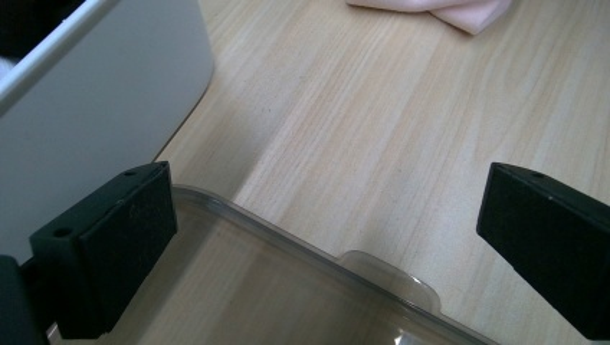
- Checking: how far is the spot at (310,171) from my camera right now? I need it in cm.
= 14.8
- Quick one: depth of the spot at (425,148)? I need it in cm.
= 15.2
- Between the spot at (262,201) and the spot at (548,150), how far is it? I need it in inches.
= 5.6
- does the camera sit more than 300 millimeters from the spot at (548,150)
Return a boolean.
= False
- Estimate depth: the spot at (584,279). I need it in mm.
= 61
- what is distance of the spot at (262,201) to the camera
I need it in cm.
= 14.3
